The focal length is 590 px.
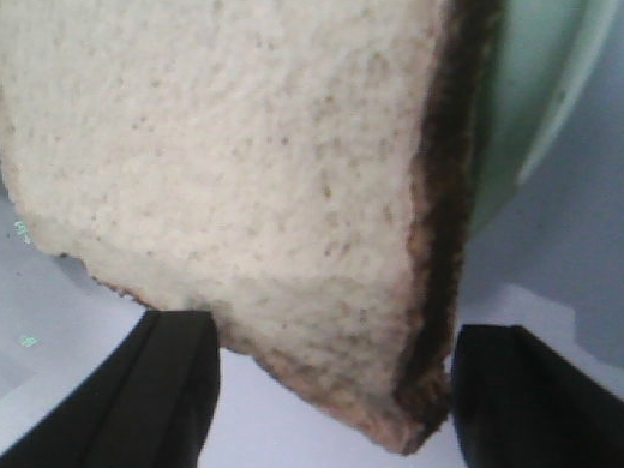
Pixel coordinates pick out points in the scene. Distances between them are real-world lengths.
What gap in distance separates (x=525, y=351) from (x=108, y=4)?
0.11 metres

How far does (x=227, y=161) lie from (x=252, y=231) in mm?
14

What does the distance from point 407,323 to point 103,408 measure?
0.05 metres

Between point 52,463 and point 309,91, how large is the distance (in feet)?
0.21

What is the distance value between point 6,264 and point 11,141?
184 millimetres

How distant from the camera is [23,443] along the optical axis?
0.08 metres

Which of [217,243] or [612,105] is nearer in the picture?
[612,105]

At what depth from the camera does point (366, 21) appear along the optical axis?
8.7 centimetres

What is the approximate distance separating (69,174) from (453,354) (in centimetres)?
10.3

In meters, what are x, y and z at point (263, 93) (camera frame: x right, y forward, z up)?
(-0.009, 0.104, 0.025)

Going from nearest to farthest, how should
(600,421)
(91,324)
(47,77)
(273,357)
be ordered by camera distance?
1. (600,421)
2. (273,357)
3. (47,77)
4. (91,324)

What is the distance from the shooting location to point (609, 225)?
10.9 cm

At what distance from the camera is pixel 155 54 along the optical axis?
0.12 metres

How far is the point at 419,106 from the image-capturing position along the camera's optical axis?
3.36 inches

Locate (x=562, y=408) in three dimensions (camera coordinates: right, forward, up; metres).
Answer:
(0.036, 0.084, -0.025)

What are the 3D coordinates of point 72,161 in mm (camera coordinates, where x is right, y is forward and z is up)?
(-59, 148, 18)

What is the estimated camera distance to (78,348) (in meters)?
0.31

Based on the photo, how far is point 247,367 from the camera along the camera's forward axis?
216mm

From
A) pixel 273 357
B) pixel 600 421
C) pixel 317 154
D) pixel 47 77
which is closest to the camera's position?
pixel 600 421

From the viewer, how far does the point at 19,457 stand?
76 mm

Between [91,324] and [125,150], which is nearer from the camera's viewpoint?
[125,150]

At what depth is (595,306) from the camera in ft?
0.39

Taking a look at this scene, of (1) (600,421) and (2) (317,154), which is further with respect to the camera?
(2) (317,154)
